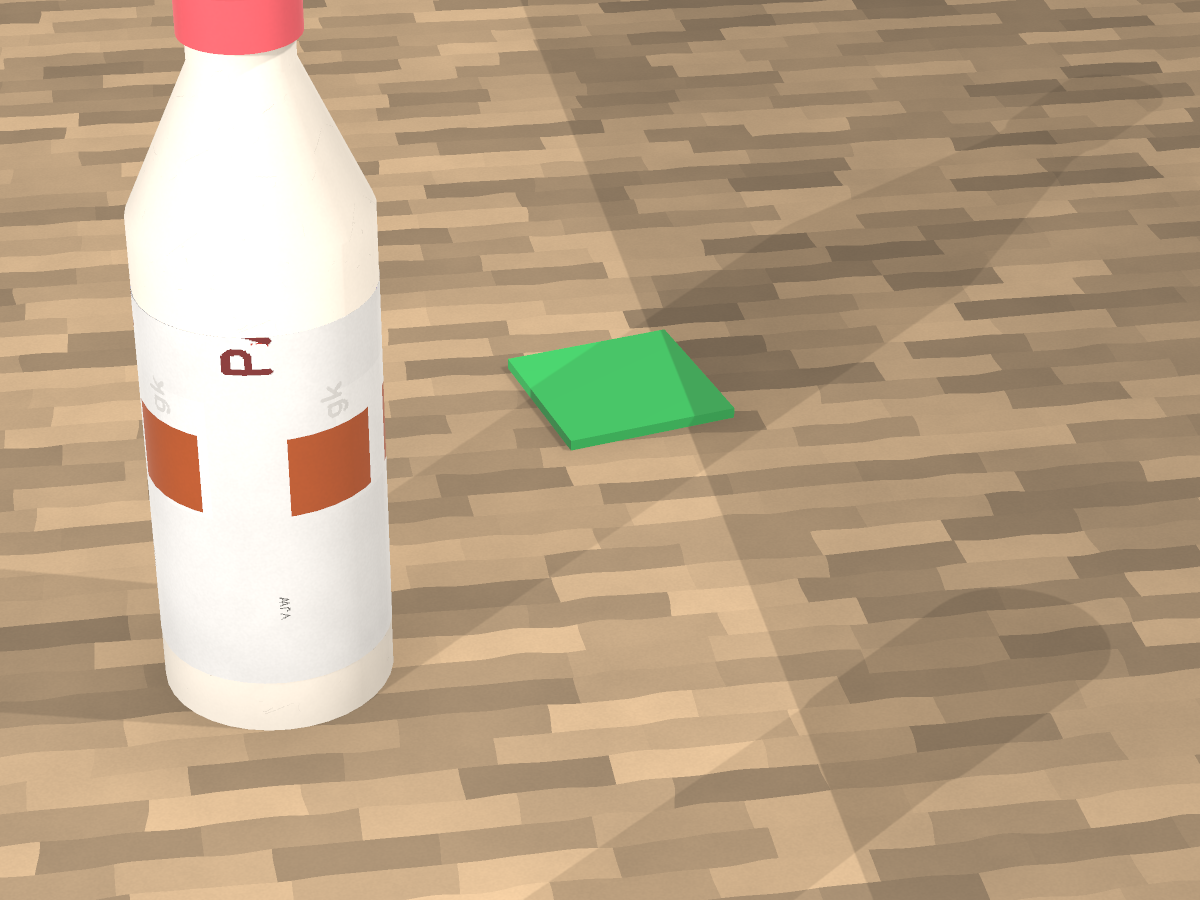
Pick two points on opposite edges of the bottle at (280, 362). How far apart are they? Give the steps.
Physical size ≈ 5.9 cm
Endpoints: (138, 369), (382, 358)
Size in pixels = √((382 − 138)² + (369 − 358)²) = 244 px
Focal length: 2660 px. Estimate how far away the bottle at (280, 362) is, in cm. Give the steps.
Distance = focal length × physical size / size in pixels = 2660 × 5.9 / 244 = 64.3 cm
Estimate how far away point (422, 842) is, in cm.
64.9
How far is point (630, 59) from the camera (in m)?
1.07
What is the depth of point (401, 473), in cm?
79.5
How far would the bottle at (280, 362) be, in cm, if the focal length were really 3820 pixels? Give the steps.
Distance = focal length × physical size / size in pixels = 3820 × 5.9 / 244 = 92.4 cm
